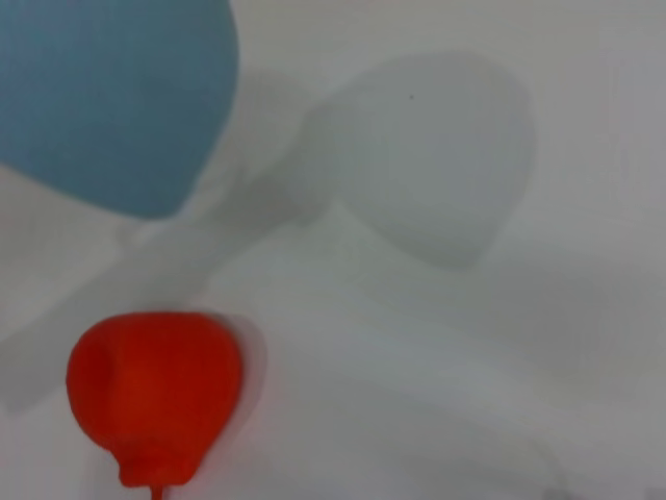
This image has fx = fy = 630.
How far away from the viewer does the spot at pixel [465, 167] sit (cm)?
31.2 cm.
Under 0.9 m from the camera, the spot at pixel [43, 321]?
Yes.
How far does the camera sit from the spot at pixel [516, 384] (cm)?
25.7 cm.
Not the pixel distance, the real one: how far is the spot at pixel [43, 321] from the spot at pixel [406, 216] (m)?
0.244 m.
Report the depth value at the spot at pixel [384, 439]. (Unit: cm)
27.1 cm.
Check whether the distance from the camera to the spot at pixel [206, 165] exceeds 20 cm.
Yes.
